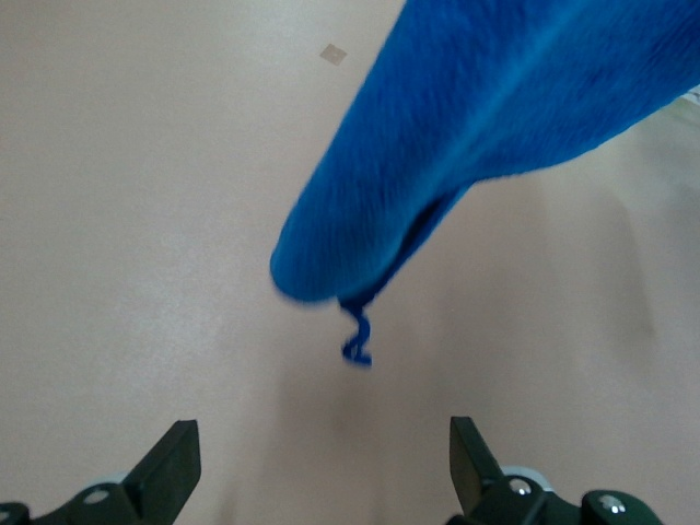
> Which vertical edge of the picture, left or right, is furthest from the towel at (482,90)?
1) right
2) left
2) left
> Hooking the towel at (482,90) and towing it rightward across the picture would take it which way, toward the centre or away from the centre?
1) toward the centre
2) away from the centre
2) away from the centre
